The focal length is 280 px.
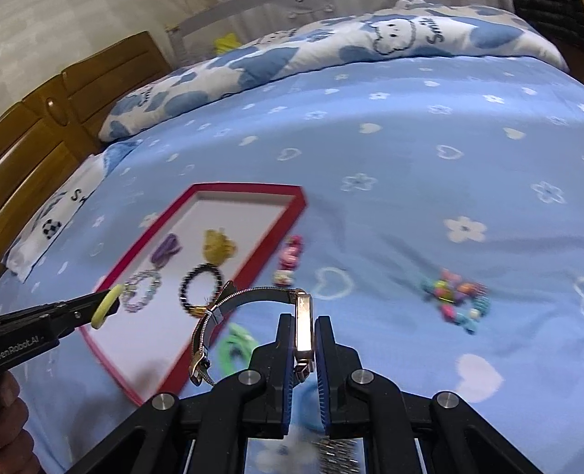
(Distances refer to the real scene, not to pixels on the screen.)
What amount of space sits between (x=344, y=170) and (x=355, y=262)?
0.16 m

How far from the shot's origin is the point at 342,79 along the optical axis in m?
0.68

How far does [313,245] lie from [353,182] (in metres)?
0.11

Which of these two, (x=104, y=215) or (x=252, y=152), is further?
(x=104, y=215)

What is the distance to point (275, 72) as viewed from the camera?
85.7cm

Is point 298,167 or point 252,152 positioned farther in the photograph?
point 252,152

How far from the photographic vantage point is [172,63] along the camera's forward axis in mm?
1530

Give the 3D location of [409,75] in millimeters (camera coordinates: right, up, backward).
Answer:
(292, 412, -580)

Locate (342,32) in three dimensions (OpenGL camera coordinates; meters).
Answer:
(0.167, 0.714, -0.777)

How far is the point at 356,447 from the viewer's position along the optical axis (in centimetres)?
13.6

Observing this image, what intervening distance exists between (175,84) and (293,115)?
31.99 inches

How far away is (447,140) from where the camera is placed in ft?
1.14

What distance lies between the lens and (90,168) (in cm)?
84.6

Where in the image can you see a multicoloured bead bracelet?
(457, 300)

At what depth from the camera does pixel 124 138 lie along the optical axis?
1124 millimetres

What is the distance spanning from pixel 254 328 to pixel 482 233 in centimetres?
23.3

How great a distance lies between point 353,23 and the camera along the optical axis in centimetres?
80.8

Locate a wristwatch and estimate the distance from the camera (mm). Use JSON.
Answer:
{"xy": [303, 325], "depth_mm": 116}

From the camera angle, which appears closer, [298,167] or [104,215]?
[298,167]
